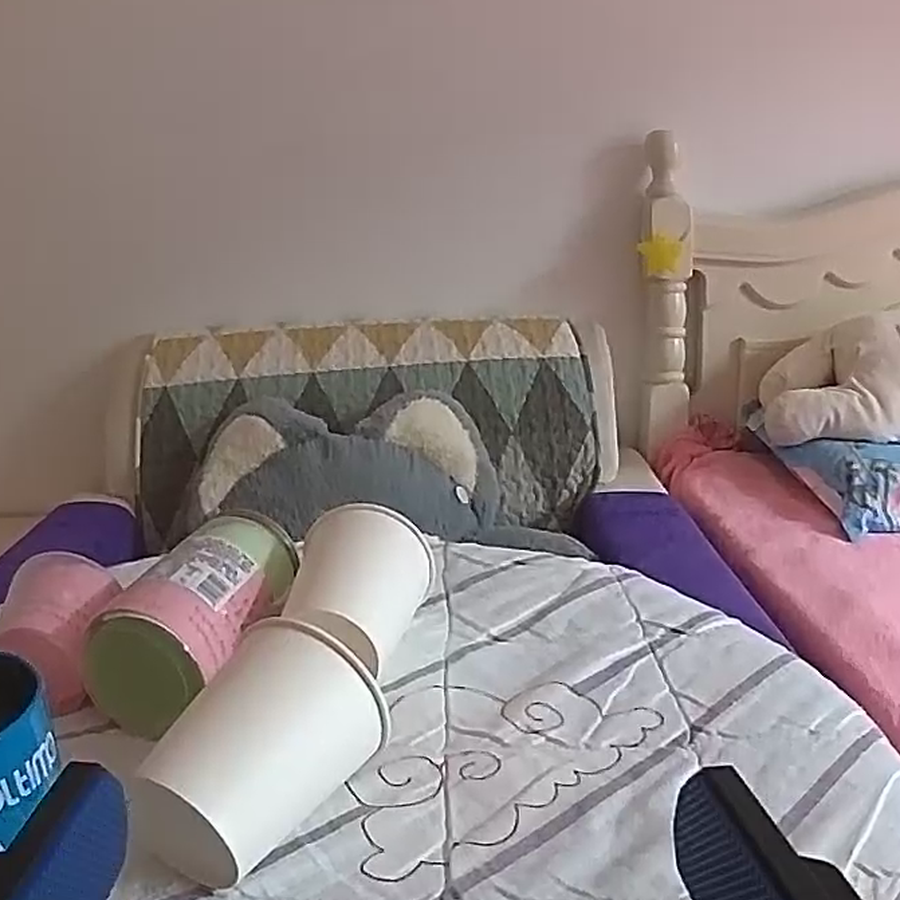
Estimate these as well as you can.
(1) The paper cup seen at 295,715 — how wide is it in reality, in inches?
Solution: 2.3 in
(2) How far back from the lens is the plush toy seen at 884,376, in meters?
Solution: 1.033 m
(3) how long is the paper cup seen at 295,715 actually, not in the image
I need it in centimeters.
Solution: 10.4 cm
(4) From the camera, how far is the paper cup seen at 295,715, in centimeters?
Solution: 29.0 cm
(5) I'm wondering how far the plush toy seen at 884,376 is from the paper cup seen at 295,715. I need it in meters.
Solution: 1.102 m
